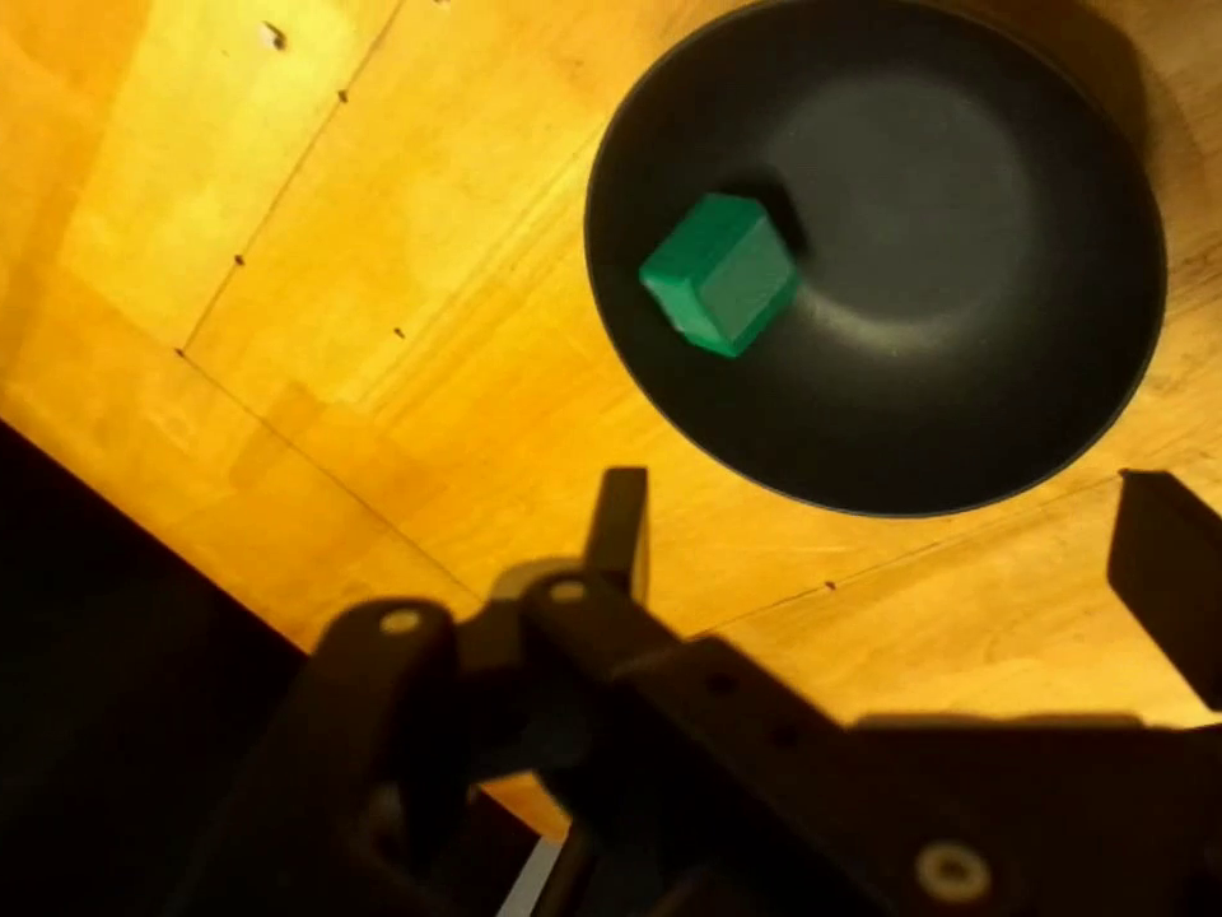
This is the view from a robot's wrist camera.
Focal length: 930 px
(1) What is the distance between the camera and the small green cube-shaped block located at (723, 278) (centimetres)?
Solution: about 31 centimetres
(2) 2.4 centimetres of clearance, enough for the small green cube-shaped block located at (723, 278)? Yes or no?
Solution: no
